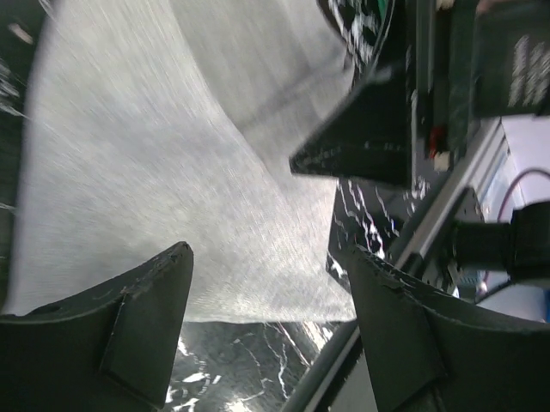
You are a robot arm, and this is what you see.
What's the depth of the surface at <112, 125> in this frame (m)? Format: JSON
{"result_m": 0.190}
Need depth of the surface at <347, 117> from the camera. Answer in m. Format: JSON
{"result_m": 0.186}
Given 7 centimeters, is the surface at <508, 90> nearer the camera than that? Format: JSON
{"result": false}
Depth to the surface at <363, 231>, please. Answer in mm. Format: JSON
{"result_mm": 330}
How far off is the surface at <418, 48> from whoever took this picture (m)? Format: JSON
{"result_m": 0.143}
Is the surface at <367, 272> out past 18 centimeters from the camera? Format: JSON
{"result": false}
